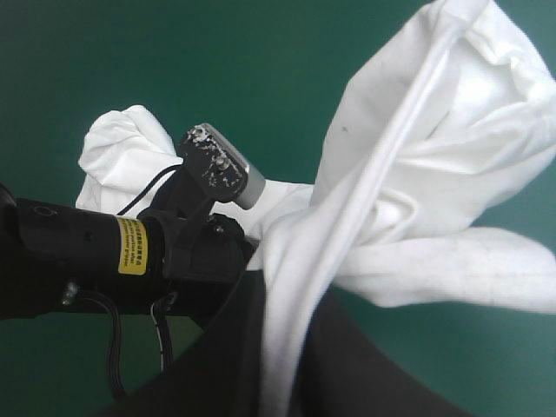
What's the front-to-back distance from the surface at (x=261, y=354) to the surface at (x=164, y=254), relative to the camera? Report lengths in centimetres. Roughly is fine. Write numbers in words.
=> Fifteen centimetres.
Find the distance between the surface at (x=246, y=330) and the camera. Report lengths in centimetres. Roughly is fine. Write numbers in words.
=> Nine centimetres.
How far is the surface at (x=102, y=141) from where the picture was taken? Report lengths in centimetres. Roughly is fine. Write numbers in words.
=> Forty centimetres.
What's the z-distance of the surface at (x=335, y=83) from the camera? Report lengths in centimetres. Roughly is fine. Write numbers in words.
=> Thirty-nine centimetres.
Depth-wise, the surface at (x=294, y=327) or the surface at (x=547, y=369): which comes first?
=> The surface at (x=294, y=327).
